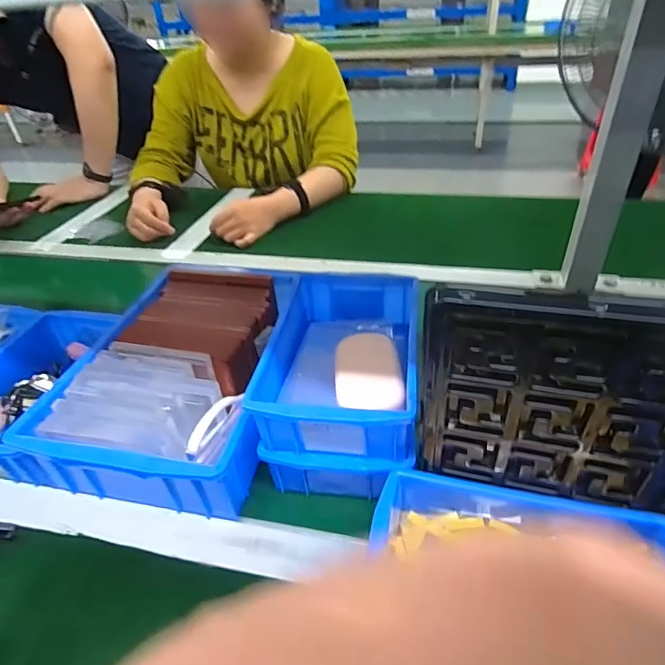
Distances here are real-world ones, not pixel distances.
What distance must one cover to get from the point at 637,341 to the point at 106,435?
1.395ft

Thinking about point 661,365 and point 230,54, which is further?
point 230,54

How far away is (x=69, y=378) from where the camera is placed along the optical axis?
0.458 meters

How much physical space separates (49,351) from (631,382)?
62.3 cm

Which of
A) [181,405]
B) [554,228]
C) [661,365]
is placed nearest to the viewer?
[661,365]

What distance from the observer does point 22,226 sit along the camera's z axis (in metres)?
1.013

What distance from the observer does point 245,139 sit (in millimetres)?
1021

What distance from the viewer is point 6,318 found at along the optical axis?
0.602 metres

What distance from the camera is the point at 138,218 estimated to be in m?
0.830

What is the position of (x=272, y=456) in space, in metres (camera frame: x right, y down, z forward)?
(-0.050, 0.104, 0.397)

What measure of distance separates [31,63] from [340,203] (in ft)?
2.768

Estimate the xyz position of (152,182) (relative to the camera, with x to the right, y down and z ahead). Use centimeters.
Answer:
(-38.0, -31.9, 97.8)

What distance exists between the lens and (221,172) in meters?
1.049

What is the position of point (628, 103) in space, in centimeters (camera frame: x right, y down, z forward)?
(32.5, -25.1, 48.9)

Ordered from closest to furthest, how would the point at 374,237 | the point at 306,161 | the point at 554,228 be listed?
the point at 554,228, the point at 374,237, the point at 306,161

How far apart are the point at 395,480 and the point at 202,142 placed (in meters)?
0.949

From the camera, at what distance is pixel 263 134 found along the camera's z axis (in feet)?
3.312

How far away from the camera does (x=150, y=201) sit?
0.860 metres

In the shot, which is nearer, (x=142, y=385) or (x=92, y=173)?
(x=142, y=385)

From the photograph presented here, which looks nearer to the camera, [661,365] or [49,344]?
[661,365]

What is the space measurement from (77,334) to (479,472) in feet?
1.705

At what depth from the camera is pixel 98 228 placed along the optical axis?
0.972m

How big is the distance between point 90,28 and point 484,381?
108.2 cm
